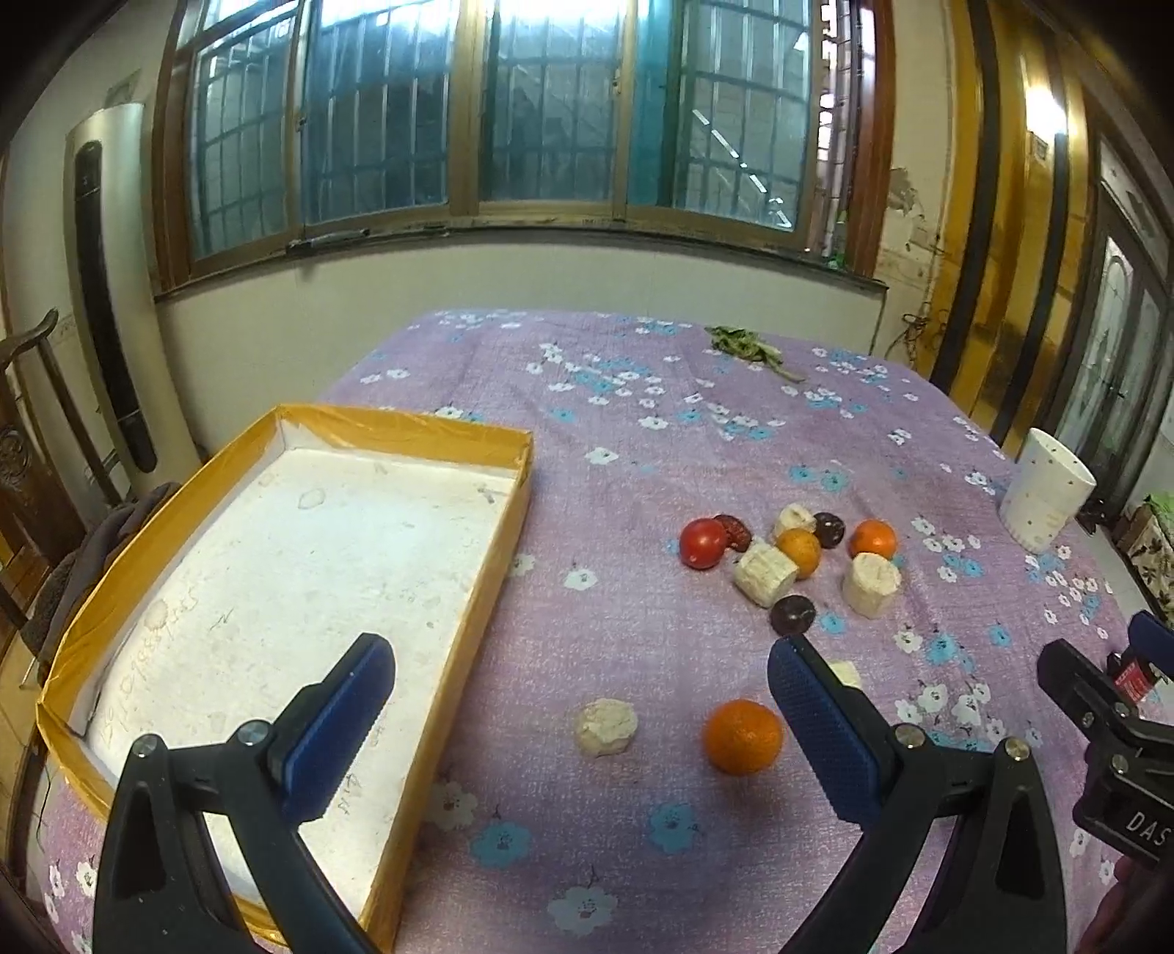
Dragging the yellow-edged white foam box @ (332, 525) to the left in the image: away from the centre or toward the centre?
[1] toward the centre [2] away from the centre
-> 2
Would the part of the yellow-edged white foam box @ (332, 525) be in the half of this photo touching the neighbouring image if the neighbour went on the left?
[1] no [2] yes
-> 2
